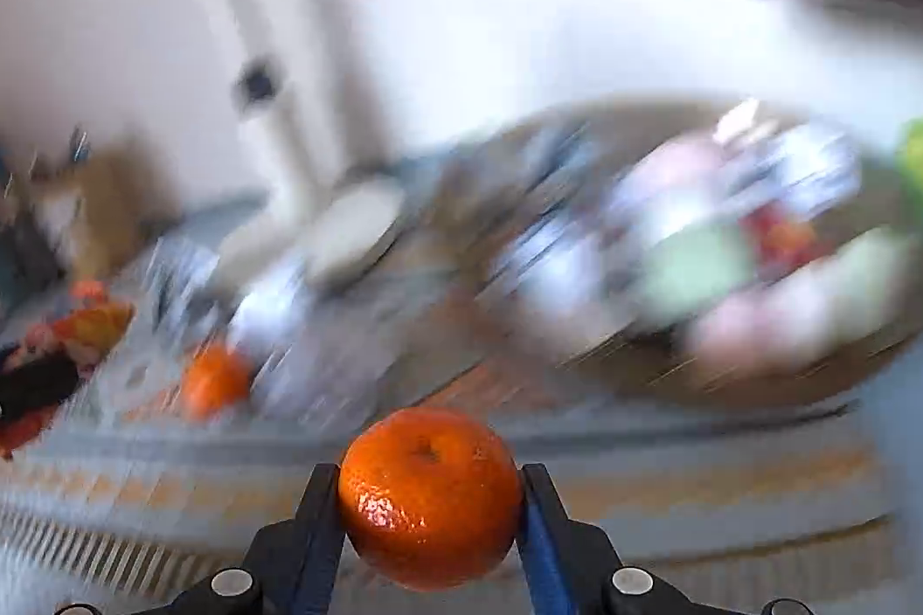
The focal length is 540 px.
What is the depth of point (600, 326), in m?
0.203
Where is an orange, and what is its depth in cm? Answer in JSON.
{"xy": [429, 485], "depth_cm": 10.3}
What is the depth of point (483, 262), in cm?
25.1
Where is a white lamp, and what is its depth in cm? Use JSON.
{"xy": [342, 232], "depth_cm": 38.6}
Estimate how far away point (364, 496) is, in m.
0.104
